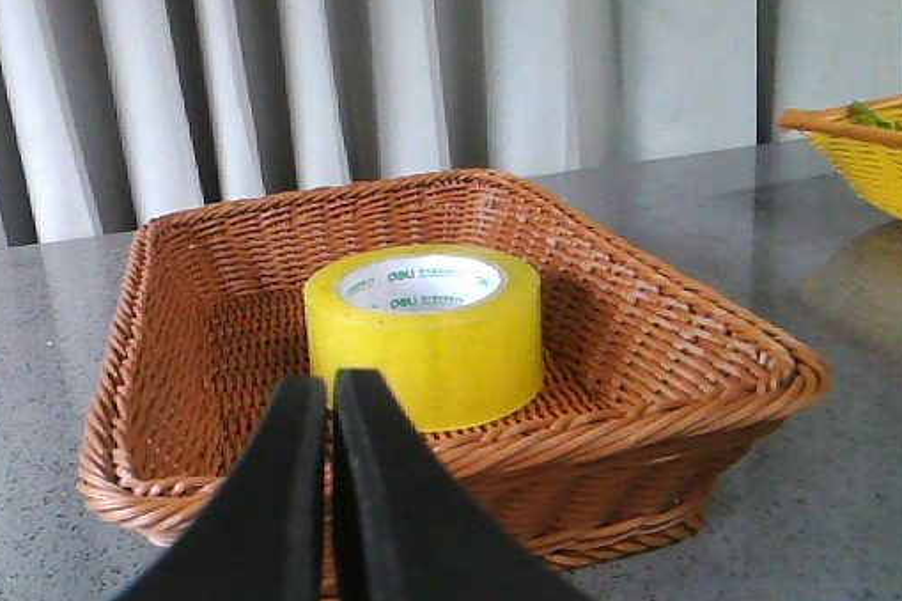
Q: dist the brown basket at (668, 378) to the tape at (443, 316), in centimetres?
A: approximately 9.2 cm
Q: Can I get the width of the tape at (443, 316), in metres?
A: approximately 0.104 m
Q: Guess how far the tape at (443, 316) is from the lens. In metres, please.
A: approximately 0.364 m
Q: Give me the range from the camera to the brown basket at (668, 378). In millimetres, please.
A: approximately 347 mm
